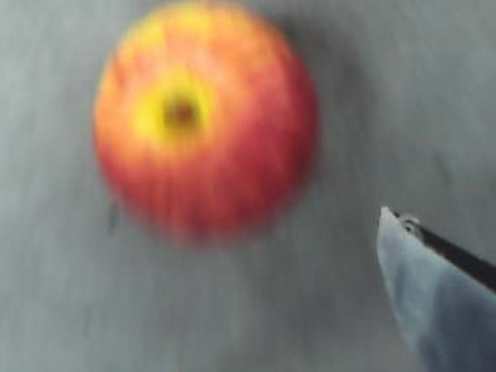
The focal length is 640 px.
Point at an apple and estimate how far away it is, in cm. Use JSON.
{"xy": [207, 130], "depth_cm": 18.0}
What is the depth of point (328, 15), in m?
0.238
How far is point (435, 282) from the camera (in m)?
0.113
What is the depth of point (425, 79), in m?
0.226
